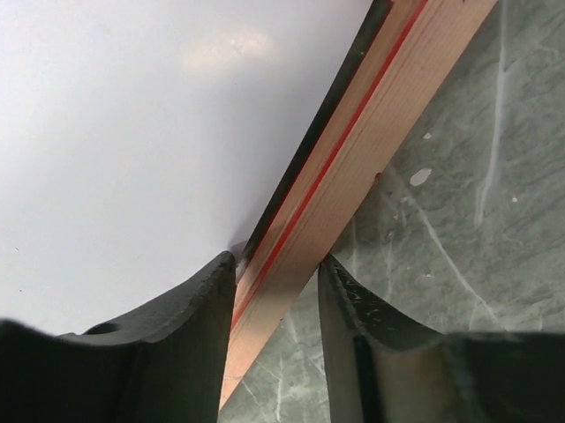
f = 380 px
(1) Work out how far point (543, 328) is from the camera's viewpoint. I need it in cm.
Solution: 17.1 centimeters from the camera.
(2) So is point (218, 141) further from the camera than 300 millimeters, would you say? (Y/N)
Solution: N
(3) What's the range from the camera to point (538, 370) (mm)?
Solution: Depth: 31 millimeters.
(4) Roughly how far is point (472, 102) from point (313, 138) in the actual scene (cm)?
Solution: Straight line: 5.4 centimeters.
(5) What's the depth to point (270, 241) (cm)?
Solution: That's 13.9 centimeters.
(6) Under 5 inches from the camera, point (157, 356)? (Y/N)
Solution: Y
